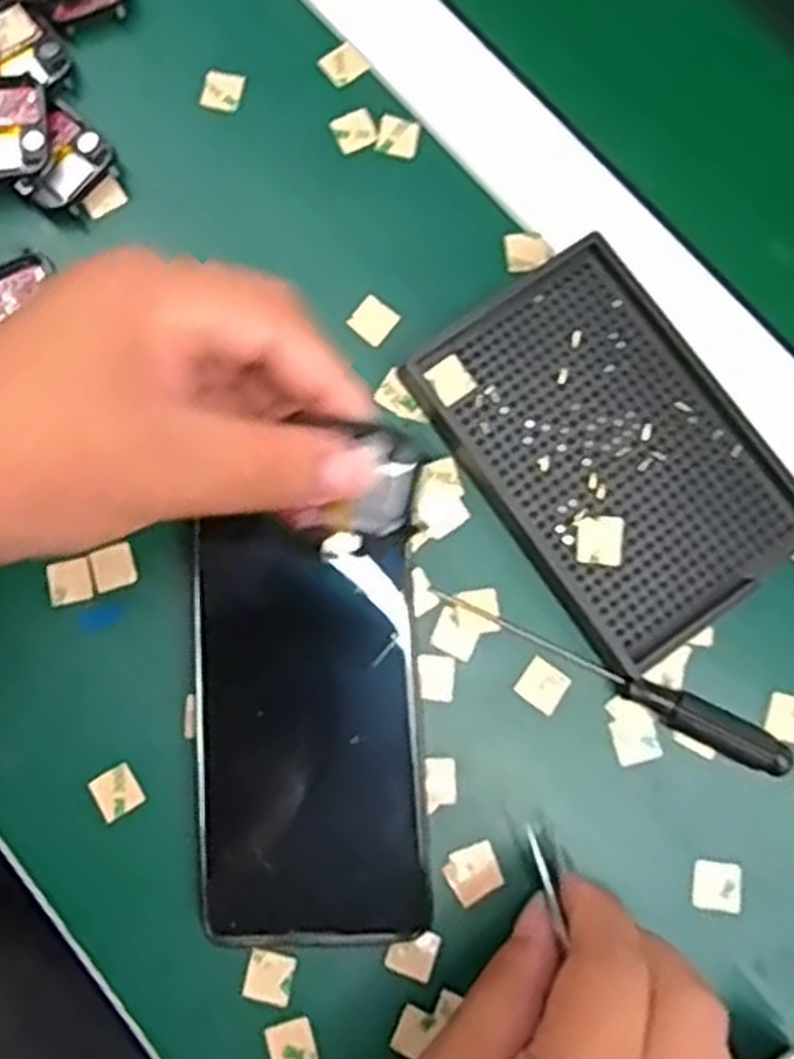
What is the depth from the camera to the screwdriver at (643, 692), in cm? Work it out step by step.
Opposite edges: (441, 592), (792, 768)
Physical size across the line of sight ≈ 13.9 cm
Size in pixels = √((792 − 441)² + (768 − 592)²) = 393 px
Focal length ≈ 980 px
Distance from the camera = focal length × physical size / size in pixels = 980 × 13.9 / 393 = 34.7 cm
